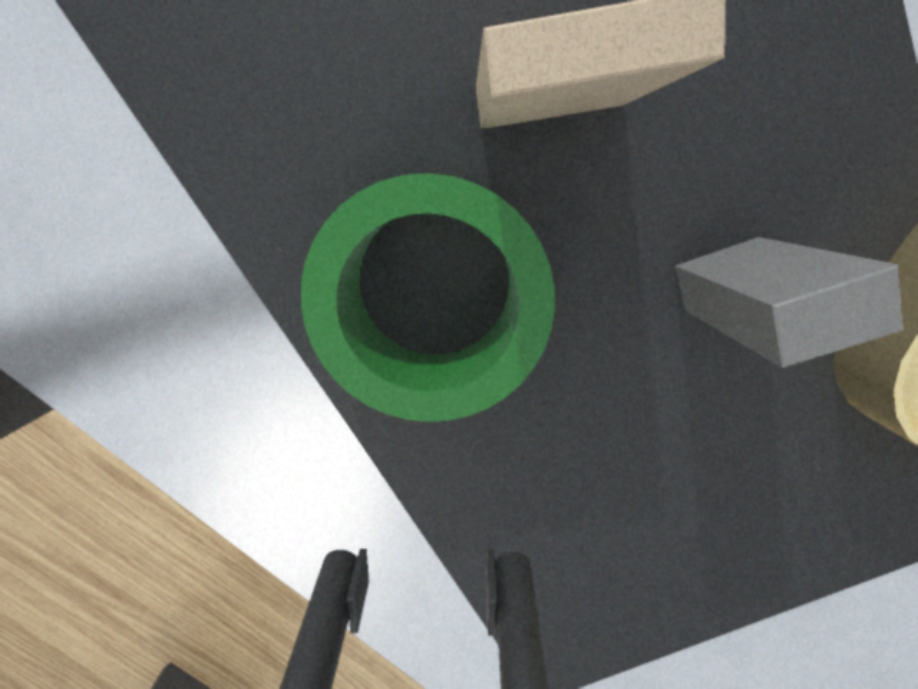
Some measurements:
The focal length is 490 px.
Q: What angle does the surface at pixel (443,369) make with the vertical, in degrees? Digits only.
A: 0
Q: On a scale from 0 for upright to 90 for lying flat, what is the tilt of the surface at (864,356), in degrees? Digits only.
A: 0
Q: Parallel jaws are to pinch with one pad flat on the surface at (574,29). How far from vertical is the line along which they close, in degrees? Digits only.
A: 0
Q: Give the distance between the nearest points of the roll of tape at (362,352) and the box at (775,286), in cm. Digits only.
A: 6.8
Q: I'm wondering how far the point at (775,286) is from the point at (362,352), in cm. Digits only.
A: 16.6
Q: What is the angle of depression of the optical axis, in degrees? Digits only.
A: 71
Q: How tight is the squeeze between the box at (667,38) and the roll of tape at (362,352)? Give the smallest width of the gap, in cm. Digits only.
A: 2.3
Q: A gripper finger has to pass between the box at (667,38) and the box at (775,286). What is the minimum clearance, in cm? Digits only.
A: 8.0
